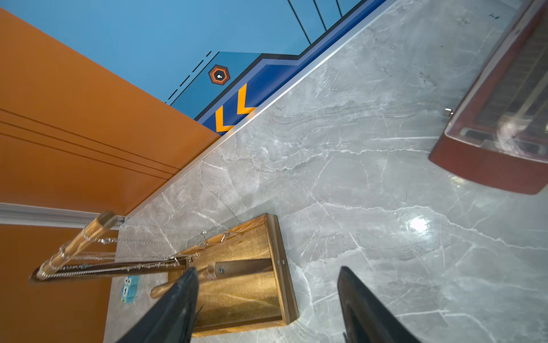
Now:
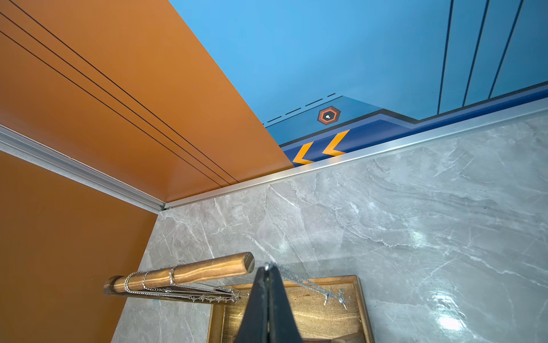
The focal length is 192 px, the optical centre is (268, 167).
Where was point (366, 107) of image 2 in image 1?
[246, 56]
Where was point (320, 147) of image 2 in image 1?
[231, 109]
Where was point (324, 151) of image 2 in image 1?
[238, 111]
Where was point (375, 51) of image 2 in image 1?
out of view
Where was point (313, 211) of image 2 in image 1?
[237, 166]
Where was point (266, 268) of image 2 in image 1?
on the gripper
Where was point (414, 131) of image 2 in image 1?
[301, 66]
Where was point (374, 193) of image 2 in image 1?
[277, 131]
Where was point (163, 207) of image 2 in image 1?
[122, 221]
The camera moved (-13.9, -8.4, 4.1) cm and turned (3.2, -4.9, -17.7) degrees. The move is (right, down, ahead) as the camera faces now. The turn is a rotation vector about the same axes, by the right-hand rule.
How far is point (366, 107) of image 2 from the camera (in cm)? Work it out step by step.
Match in image 1: (246, 56)
Lens distortion: small, but non-square pixels can throw off triangulation
Estimated depth ≈ 37.9 cm
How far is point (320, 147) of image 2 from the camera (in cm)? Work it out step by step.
Match in image 1: (231, 109)
Lens distortion: small
With the camera's turn undone = (231, 109) rotated by (-3.2, 4.9, 17.7) degrees = (265, 115)
Parallax in x = 265 - 320 = -55 px
Pixels from centre = 265 - 268 = -3 px
Depth = (focal length · move right - pixels from centre · move ahead) / parallax = (192 · (-13.9) - (-3) · 4.1) / (-55) = (-2668.8 - (-12.3)) / (-55) = -2656.5 / (-55) = 48.3 cm
